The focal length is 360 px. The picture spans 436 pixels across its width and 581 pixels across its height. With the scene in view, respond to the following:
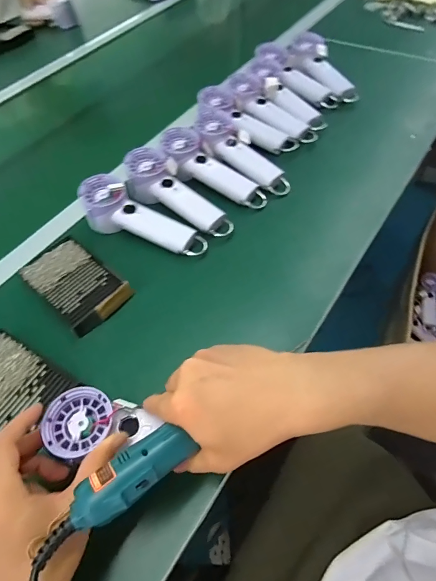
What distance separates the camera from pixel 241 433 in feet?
0.860

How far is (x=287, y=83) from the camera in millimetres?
703

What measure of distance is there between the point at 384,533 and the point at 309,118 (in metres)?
0.622

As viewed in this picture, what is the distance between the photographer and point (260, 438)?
0.265 meters

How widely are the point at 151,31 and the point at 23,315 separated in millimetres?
1064

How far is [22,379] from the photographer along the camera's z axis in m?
0.403

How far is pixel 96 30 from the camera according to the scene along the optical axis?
1097 millimetres

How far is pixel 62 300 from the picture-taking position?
0.458m

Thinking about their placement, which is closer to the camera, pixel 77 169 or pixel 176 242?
pixel 176 242

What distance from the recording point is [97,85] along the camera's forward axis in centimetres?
116.9

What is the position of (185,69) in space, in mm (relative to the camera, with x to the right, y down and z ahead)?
(-112, -776, 1250)

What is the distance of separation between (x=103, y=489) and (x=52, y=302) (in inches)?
10.67

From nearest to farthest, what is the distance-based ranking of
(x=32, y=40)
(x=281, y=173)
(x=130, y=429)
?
(x=130, y=429) < (x=281, y=173) < (x=32, y=40)

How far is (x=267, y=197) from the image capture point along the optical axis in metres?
0.567

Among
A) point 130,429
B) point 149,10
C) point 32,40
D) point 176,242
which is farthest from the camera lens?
point 149,10

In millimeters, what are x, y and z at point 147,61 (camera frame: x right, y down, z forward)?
(-238, -772, 1199)

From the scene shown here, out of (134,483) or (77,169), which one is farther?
(77,169)

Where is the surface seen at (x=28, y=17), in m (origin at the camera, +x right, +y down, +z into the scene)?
(-0.548, -0.789, 1.031)

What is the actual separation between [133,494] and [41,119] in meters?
1.185

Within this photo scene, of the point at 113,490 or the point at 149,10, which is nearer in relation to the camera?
the point at 113,490

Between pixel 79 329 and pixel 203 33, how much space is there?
3.956 ft

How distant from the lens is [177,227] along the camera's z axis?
0.501m

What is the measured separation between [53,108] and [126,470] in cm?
119.3
